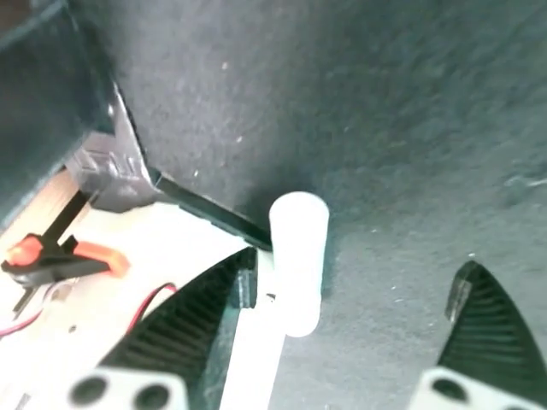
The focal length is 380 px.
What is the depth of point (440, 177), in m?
0.114
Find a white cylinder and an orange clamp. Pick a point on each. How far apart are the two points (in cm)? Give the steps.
White cylinder: pixel (298, 257), depth ≈ 14.2 cm
Orange clamp: pixel (64, 257), depth ≈ 15.6 cm
Offset across the image ≈ 9.4 cm
Depth offset = 15.6 - 14.2 = 1.4 cm
Total distance = sqrt(offset across the image^2 + depth offset^2) = sqrt(9.4^2 + 1.4^2) = 9.5 cm
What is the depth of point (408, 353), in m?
0.205
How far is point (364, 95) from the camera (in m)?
0.100
